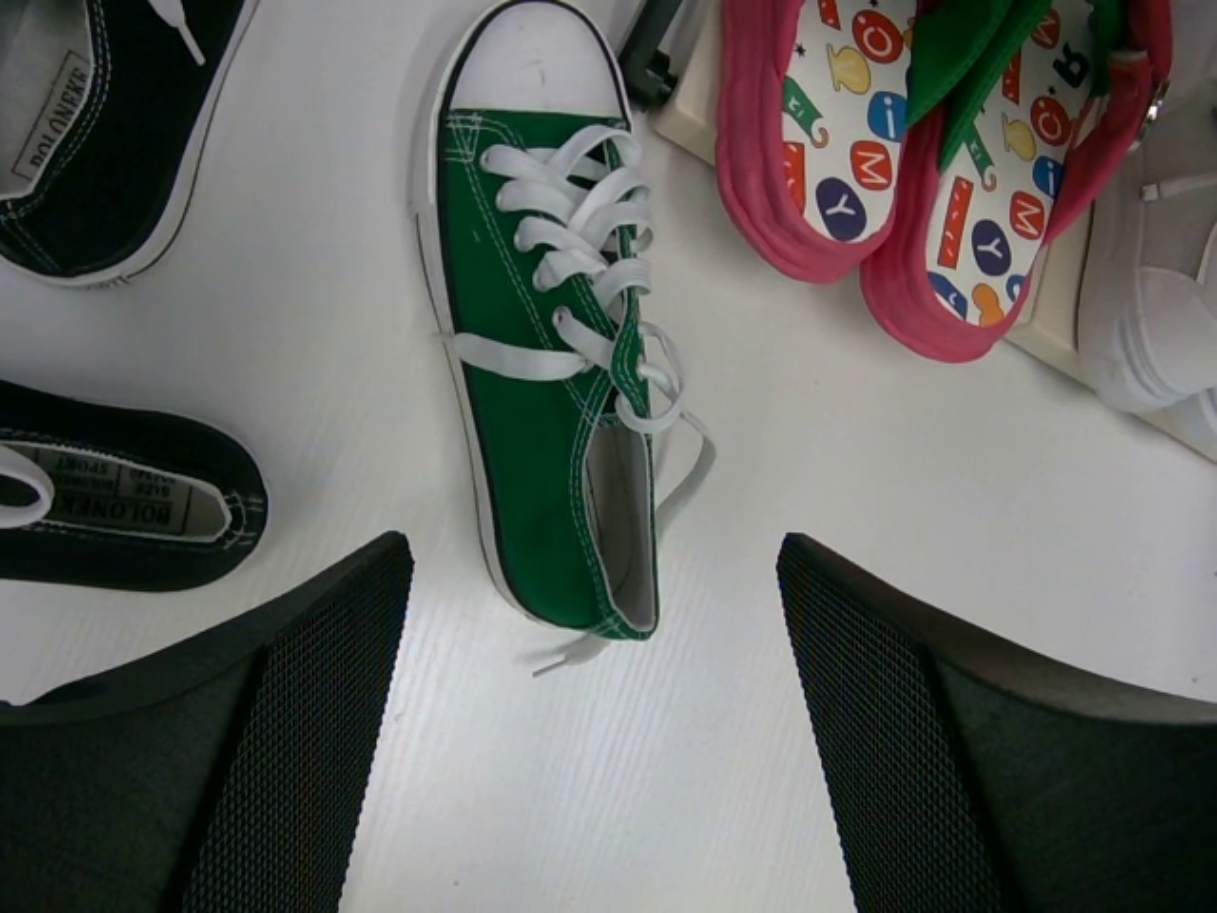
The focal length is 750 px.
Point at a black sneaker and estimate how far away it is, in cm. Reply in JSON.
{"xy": [120, 499], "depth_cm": 26.1}
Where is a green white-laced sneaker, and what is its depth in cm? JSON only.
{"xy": [529, 191], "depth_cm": 27.1}
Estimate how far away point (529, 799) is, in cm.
32.6
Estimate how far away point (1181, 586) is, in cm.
47.7
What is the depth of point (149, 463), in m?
0.219
